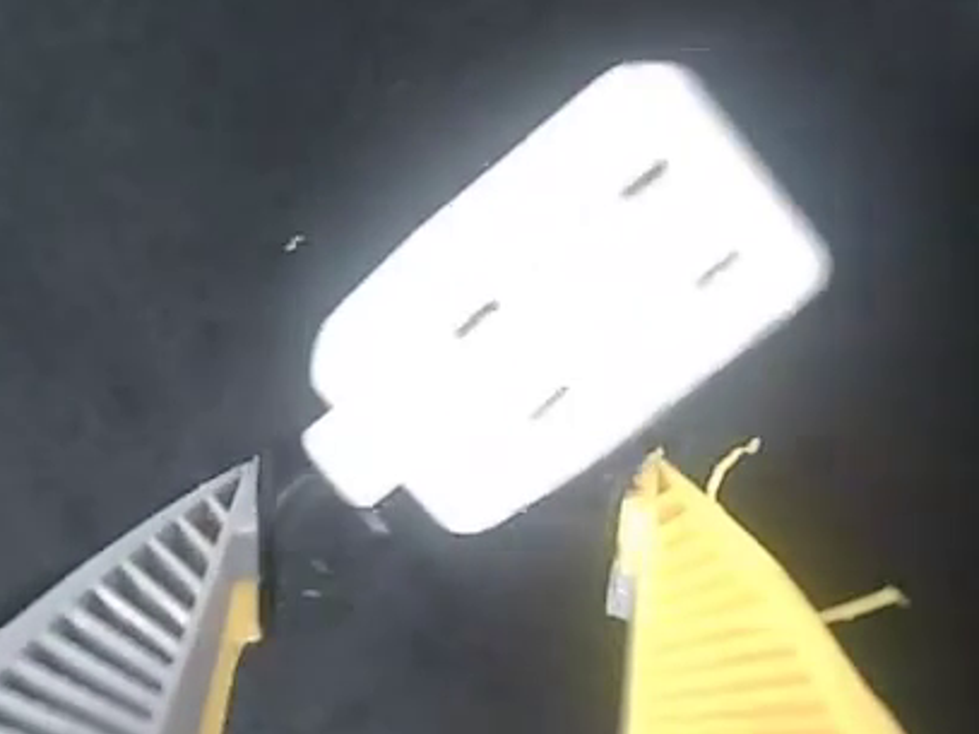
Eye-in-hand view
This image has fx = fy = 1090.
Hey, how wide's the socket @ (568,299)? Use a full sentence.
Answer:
The estimated width of the socket @ (568,299) is 3.7 centimetres.
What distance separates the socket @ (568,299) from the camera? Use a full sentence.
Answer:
From where the picture was taken, the socket @ (568,299) is about 13.5 centimetres away.
